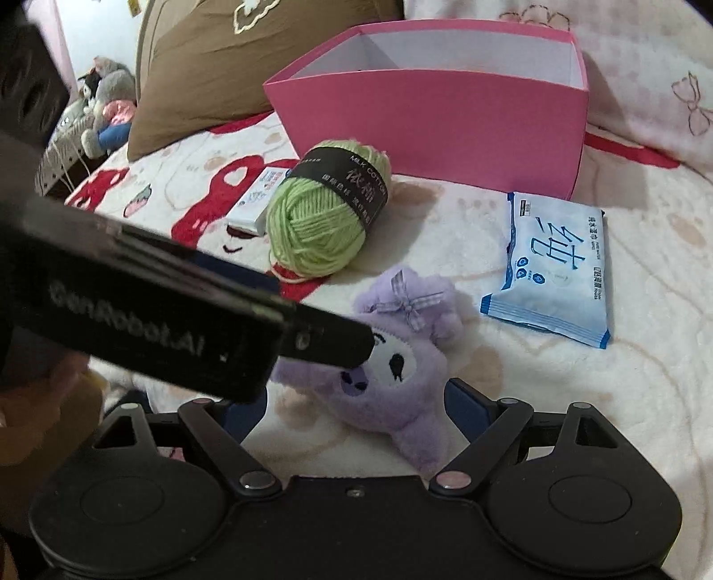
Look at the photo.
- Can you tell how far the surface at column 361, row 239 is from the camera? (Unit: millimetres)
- It's roughly 232 mm from the lens.
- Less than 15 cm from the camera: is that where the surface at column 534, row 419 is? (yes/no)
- yes
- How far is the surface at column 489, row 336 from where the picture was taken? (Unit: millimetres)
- 186 mm or so.
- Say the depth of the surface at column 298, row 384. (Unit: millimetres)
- About 175 mm.
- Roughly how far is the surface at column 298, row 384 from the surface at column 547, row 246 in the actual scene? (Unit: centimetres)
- Roughly 17.6 cm in a straight line.
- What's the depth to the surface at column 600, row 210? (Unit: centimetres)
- Estimated at 19.9 cm.
